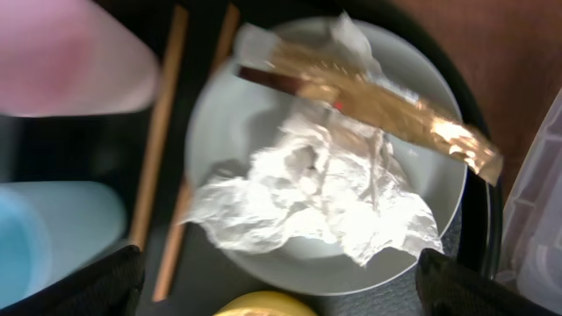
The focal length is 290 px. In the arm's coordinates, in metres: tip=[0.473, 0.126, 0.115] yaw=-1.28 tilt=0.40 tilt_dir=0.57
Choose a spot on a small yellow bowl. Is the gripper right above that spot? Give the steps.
Small yellow bowl: pixel (266, 303)
Going straight down, the gripper lands at: (296, 200)
Error right in the picture ≈ -0.020 m
Error up in the picture ≈ -0.070 m
Picture right, in the arm's axes = (cos(yaw), sin(yaw)) = (cos(-1.28), sin(-1.28)) = (0.287, -0.958)
Picture up, in the arm's axes = (-sin(yaw), cos(yaw)) = (0.958, 0.287)
Move = error right * picture right + error up * picture up = -0.020 * (0.287, -0.958) + (-0.070) * (0.958, 0.287) = (-0.073, -0.001) m
New position = tip + move = (0.473, 0.126) + (-0.073, -0.001) = (0.400, 0.125) m
Distance to move = sqrt((-0.073)^2 + (-0.001)^2) = 0.073 m
Lined up (within 0.02 m)? 0.073 >= 0.02, so no
